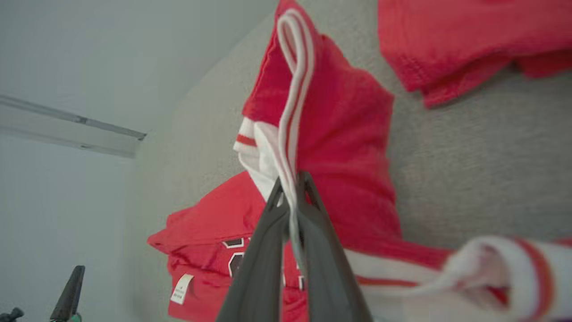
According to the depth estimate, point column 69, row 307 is 14.0in from the camera.
